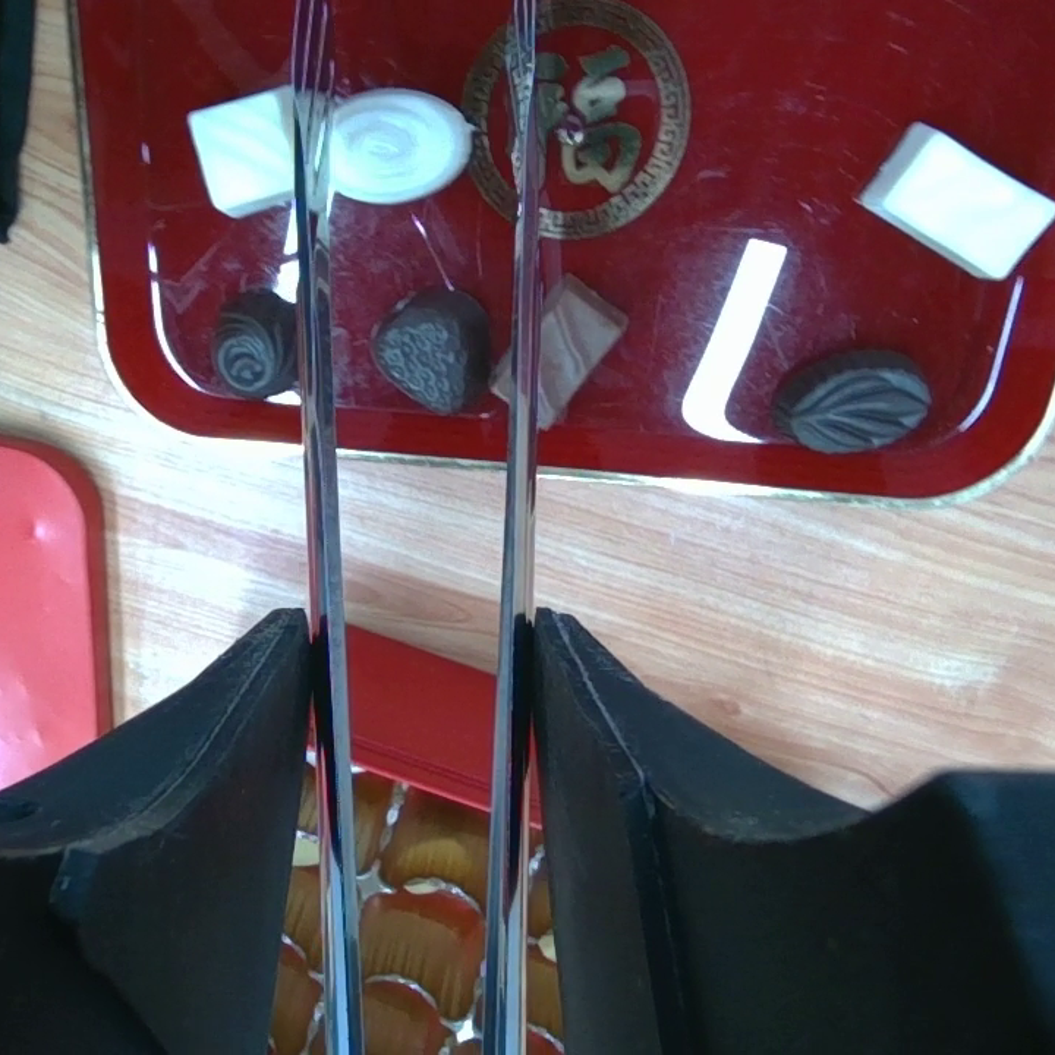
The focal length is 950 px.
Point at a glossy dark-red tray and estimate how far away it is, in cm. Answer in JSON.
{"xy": [777, 90], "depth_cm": 22.1}
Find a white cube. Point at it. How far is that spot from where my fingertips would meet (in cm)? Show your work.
Where the fingertips would meet: at (413, 633), depth ≈ 14.9 cm
White cube: at (939, 192), depth ≈ 21.0 cm
Forward = object depth - fingertip depth = 21.0 - 14.9 = 6.1 cm
Right of the fingertips ≈ 11.8 cm
Down from the fingertips ≈ -9.1 cm
Straight-line distance = sqrt(forward^2 + right^2 + down^2) = sqrt(6.1^2 + 11.8^2 + (-9.1)^2) = 16.1 cm
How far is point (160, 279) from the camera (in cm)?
26.2
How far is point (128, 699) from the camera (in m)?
0.323
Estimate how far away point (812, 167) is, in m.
0.226
